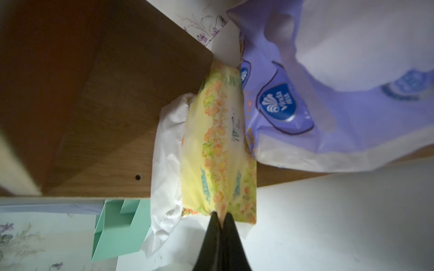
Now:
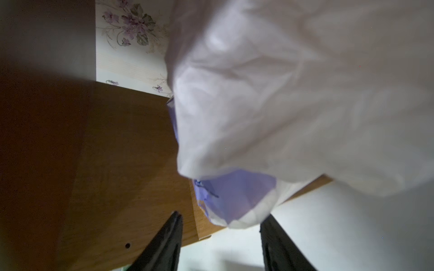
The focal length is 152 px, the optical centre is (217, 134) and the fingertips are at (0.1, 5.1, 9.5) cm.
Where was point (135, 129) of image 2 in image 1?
[160, 57]
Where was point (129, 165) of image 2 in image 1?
[149, 93]
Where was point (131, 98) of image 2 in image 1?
[161, 22]
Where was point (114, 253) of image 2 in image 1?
[122, 180]
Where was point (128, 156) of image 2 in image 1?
[149, 83]
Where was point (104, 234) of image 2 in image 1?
[114, 155]
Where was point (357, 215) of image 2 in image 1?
out of view
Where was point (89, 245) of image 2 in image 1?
[95, 162]
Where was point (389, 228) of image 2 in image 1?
out of view
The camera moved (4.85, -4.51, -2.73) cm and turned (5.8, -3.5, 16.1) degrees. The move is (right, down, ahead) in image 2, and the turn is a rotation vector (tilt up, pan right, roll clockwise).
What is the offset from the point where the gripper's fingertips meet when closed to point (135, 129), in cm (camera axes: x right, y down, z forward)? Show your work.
In image 1: (160, 57)
Lens distortion: small, but non-square pixels can throw off triangulation
Depth by eye ~ 24.7 cm
Right of the camera = (x - centre x) * depth / focal length = (135 - 217) * 24.7 / 152 = -13.3 cm
Down from the camera = (y - centre y) * depth / focal length = (129 - 134) * 24.7 / 152 = -0.8 cm
Offset = (right, down, depth) - fingertips = (-13.3, -0.8, 24.7) - (0.1, 5.1, 9.5) = (-13.4, -5.9, 15.2) cm
Between the fingers? no
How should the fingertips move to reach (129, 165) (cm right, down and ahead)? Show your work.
In image 1: (149, 93)
Lens distortion: small, but non-square pixels can throw off triangulation
Depth by eye ~ 21.3 cm
Right of the camera ~ -12.3 cm
Down from the camera ~ 4.0 cm
Offset = (right, down, depth) - fingertips = (-12.3, 4.0, 21.3) - (0.1, 5.1, 9.5) = (-12.4, -1.1, 11.8) cm
Between the fingers? no
